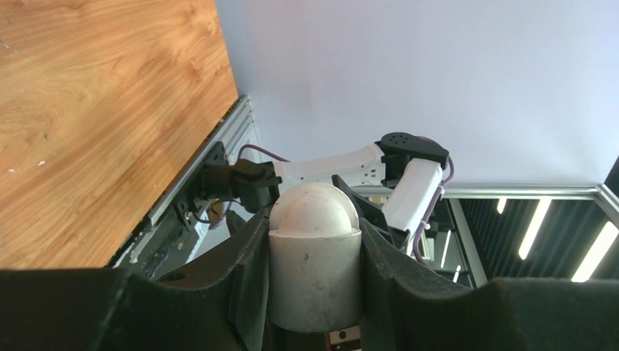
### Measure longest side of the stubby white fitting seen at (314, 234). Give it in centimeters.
About 5.3 cm

